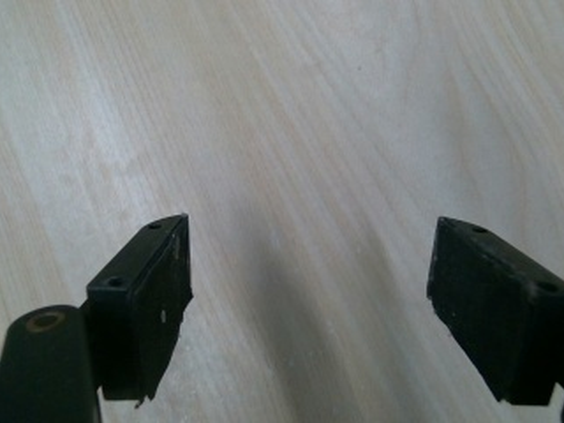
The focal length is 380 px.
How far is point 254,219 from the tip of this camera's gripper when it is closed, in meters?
0.024

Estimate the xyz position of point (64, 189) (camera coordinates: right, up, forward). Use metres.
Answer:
(-0.077, 0.008, 0.134)

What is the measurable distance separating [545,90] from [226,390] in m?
0.149

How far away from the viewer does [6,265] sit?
0.431ft

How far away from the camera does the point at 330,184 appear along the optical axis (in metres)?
0.132

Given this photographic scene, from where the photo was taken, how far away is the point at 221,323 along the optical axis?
128mm

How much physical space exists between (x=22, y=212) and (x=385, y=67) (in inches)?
5.46

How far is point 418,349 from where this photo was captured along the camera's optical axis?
0.410ft

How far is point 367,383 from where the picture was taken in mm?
124

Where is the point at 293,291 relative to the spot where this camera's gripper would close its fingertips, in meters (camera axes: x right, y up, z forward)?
(-0.002, -0.020, 0.016)

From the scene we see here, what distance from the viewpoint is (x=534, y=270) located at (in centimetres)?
6.5

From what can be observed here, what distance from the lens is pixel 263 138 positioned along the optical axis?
0.134m

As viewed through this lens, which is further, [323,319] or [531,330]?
[323,319]

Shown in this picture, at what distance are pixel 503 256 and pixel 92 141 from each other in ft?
0.428

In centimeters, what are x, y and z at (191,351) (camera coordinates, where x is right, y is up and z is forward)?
(-3.0, -4.7, 12.7)

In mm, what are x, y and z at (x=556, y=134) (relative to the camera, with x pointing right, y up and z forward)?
(93, 26, 131)

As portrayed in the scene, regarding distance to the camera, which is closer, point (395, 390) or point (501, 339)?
point (501, 339)

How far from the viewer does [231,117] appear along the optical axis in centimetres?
13.5

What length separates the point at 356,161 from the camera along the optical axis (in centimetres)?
13.2

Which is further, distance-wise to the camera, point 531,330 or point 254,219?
point 254,219

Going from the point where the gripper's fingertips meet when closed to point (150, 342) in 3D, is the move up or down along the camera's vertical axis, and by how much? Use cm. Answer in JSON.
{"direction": "down", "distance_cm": 1.7}

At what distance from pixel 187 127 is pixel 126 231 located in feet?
0.139

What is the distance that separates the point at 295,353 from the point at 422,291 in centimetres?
4.6

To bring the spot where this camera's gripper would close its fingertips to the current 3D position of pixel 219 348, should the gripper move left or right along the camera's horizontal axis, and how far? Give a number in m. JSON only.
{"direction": "left", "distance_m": 0.027}

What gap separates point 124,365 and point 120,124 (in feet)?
0.316
